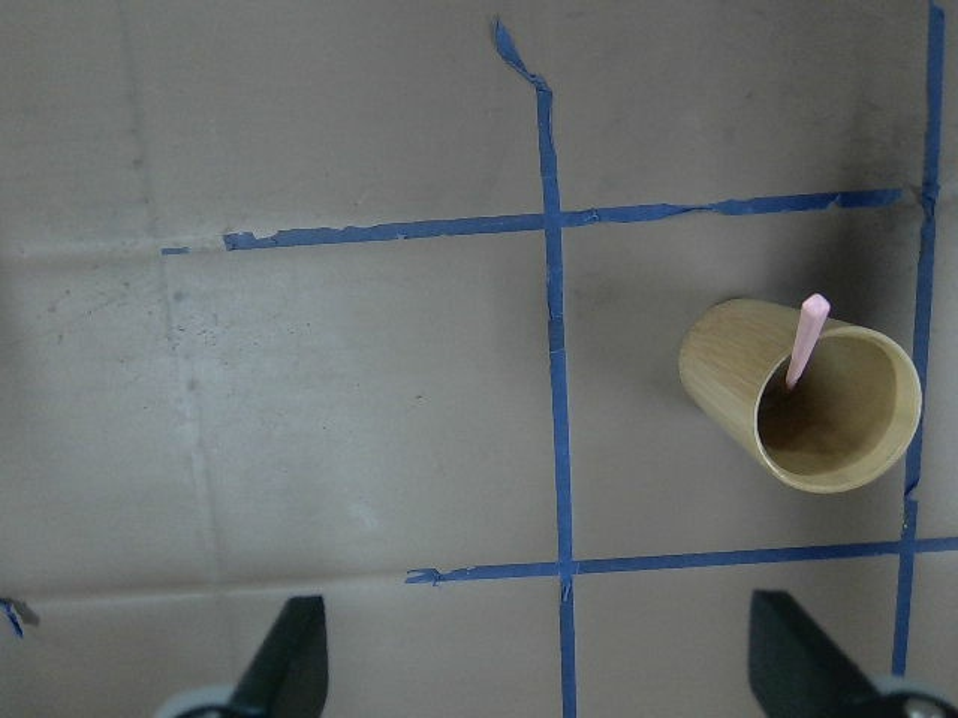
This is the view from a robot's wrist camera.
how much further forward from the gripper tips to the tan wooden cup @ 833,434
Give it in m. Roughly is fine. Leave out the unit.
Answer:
0.22
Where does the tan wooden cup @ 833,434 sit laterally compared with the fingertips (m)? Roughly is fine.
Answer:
0.18 right
